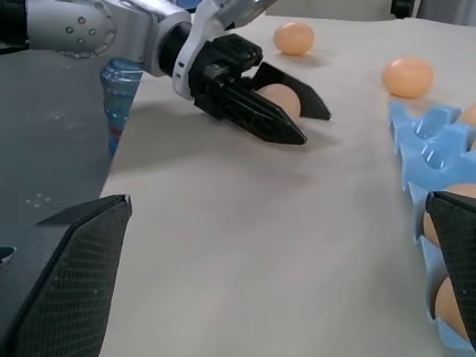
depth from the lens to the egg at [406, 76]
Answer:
44.1cm
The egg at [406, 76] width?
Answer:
4.9cm
